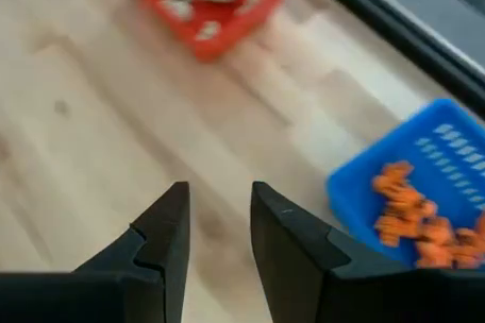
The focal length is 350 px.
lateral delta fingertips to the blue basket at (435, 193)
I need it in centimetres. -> 18.2 cm right
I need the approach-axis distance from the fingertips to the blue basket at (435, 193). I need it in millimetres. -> 149 mm
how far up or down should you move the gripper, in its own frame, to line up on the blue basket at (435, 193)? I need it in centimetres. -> 7.9 cm down
